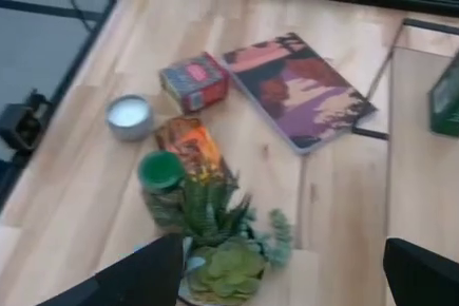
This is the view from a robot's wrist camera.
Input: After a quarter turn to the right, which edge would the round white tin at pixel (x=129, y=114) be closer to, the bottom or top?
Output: Top
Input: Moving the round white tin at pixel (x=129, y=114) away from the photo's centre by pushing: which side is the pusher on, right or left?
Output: Right
